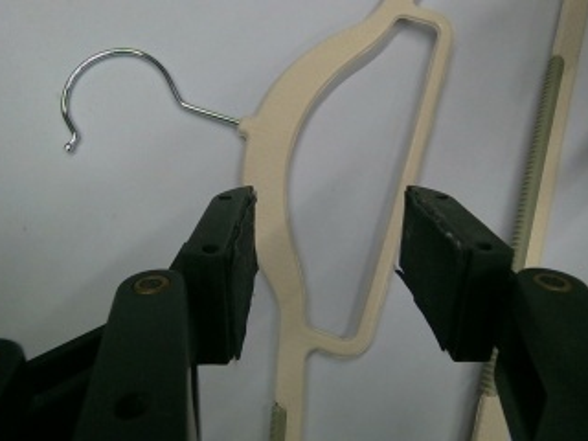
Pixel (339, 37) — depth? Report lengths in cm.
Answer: 18.0
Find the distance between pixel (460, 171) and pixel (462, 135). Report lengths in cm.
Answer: 1.7
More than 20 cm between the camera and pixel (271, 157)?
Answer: No
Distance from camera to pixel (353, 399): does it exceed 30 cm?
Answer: No
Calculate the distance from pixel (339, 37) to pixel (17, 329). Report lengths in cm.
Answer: 17.8
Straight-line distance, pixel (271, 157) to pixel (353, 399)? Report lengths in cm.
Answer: 10.2
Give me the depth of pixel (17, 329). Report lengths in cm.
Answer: 15.3
